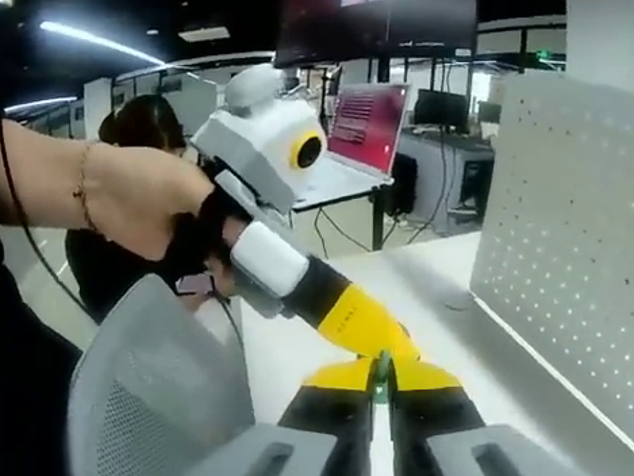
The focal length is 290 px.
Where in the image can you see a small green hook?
(380, 373)

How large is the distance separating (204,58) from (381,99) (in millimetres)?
5798

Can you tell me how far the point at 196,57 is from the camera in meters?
4.65

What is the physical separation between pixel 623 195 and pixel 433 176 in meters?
2.35

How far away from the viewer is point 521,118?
0.28 m

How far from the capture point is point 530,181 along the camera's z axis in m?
0.28

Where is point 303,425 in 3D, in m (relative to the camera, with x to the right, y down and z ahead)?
(-0.006, 0.047, 0.062)

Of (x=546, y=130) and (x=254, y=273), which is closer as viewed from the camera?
(x=254, y=273)

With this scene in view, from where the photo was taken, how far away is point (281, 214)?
0.20 meters

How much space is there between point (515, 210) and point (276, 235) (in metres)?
0.34

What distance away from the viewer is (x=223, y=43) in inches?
179.54

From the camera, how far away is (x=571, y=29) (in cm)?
127.2

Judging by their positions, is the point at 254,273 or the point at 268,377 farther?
the point at 268,377

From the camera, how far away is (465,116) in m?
2.51

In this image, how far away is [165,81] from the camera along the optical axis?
4.77 m

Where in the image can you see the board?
(631, 284)

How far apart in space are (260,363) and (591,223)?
0.45 metres

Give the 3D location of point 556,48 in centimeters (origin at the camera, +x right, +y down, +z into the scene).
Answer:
(264.2, -225.7, 187.1)

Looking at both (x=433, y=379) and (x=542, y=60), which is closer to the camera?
(x=433, y=379)

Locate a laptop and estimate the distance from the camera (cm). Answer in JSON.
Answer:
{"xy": [361, 137], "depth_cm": 74.1}
